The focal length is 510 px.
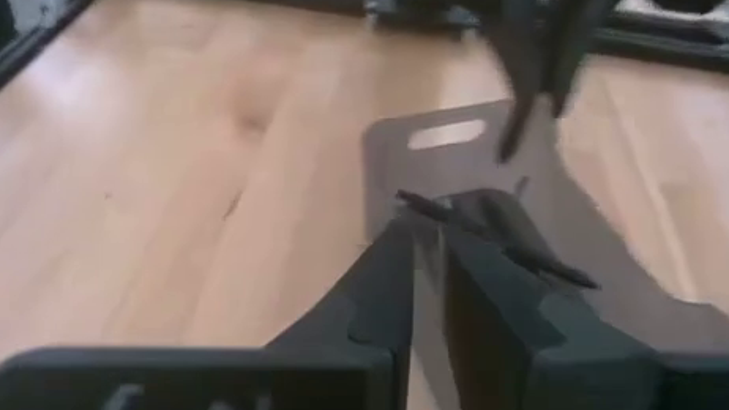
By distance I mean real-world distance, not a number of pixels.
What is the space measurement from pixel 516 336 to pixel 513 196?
0.33 meters

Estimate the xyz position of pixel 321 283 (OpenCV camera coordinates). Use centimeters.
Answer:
(-2.8, 5.0, 33.5)

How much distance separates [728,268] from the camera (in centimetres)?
37.0

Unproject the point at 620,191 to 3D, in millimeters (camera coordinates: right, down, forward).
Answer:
(209, -11, 413)

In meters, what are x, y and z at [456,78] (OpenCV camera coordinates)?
(0.091, -0.125, 0.495)

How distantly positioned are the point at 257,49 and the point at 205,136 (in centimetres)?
13.2

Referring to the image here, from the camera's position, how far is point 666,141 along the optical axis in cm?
46.0

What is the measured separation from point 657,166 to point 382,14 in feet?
1.00

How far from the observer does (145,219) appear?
35.6cm

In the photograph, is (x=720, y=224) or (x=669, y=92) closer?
(x=720, y=224)

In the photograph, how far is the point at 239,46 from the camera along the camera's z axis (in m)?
0.50

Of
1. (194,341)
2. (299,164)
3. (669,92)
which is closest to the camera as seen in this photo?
(194,341)

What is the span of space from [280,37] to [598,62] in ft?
1.12

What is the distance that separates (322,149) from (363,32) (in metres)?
0.18

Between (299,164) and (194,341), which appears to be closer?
(194,341)

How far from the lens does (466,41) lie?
539 mm

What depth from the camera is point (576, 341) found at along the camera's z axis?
62 millimetres

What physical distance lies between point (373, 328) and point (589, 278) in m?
0.32

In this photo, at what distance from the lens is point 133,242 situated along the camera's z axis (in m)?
0.34

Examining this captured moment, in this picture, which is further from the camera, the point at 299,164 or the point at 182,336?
the point at 299,164

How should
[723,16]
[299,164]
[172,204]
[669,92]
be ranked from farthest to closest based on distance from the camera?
[723,16] > [669,92] > [299,164] > [172,204]

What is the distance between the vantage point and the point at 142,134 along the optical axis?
1.344ft

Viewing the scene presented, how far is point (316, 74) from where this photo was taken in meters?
0.48
